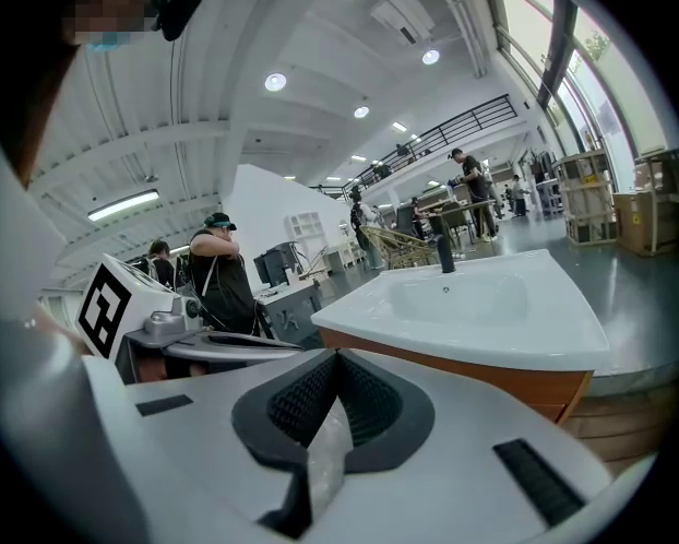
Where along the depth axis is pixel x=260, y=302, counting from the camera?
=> About 1.124 m.
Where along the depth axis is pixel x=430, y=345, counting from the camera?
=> About 0.220 m.
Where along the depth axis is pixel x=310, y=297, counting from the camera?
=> About 1.239 m.
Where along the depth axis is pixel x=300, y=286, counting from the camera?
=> About 1.254 m.
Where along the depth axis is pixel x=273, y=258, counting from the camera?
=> About 2.819 m.
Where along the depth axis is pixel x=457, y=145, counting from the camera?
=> About 3.779 m.
